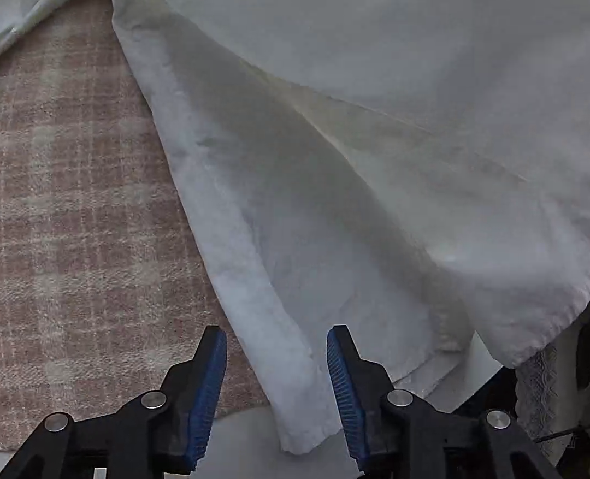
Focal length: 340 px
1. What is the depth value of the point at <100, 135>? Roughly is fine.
14 cm.
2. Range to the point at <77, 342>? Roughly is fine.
12 cm.
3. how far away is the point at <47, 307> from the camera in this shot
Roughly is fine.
12 cm.
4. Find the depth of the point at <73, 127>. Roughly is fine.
14 cm.
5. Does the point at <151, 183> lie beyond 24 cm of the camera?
No.
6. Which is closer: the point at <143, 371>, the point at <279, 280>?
The point at <143, 371>.
